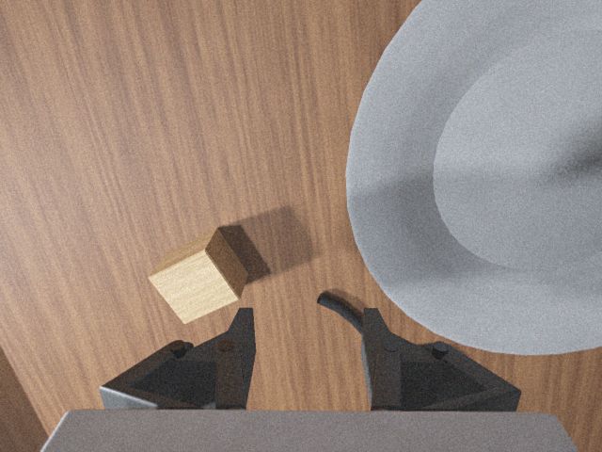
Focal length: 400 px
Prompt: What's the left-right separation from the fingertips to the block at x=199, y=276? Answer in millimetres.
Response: Left by 54 mm

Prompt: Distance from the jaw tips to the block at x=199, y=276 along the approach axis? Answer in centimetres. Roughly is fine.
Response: Approximately 5 cm

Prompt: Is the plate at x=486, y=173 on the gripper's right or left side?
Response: Right

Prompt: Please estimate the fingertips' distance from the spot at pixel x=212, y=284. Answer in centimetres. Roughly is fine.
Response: Approximately 7 cm

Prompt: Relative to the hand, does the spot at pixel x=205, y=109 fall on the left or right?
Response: Left

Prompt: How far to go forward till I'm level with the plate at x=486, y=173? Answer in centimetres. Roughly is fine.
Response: Approximately 7 cm

